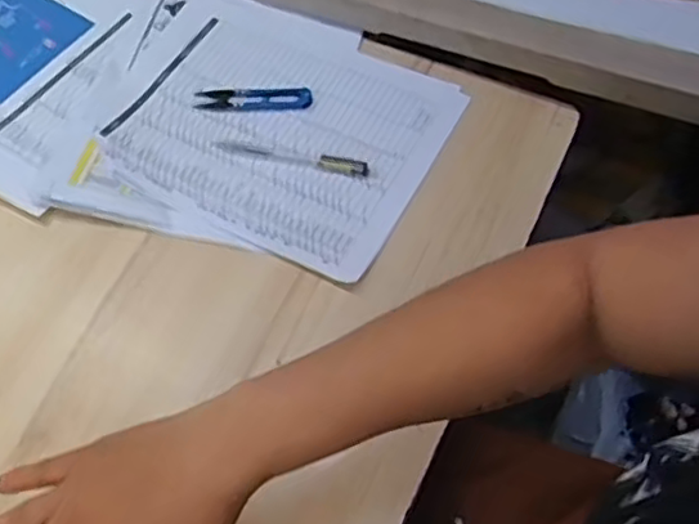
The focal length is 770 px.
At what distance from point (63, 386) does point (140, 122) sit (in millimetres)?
234

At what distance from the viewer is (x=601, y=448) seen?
3.088 ft

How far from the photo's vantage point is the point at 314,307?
577 millimetres

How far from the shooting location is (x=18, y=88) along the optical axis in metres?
0.69

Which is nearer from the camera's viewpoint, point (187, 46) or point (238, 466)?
point (238, 466)

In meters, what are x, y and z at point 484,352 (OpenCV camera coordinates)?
(0.071, 0.047, 0.403)

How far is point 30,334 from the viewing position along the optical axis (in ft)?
1.89

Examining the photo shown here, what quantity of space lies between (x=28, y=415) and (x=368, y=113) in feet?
1.16

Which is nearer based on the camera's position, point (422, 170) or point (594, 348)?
point (594, 348)

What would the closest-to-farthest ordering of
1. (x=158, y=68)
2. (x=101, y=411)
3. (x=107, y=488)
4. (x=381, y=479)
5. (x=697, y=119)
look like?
(x=107, y=488) < (x=381, y=479) < (x=101, y=411) < (x=697, y=119) < (x=158, y=68)

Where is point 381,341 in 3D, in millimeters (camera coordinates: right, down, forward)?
(17, 42, 409)

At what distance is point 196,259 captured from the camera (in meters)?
0.60

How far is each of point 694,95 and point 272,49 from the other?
14.31 inches

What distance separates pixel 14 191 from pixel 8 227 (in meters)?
0.03

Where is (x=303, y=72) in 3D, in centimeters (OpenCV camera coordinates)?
(-4.1, -17.0, 68.8)

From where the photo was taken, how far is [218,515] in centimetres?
39.6

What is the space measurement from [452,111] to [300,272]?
0.20 metres

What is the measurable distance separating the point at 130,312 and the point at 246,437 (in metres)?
0.22

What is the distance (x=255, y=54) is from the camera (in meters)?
0.70

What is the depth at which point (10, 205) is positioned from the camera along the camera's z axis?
626mm

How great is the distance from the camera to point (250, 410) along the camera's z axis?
400 mm

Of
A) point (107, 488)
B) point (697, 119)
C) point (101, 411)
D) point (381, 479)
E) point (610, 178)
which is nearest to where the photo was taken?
point (107, 488)

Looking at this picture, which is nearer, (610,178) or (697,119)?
(697,119)
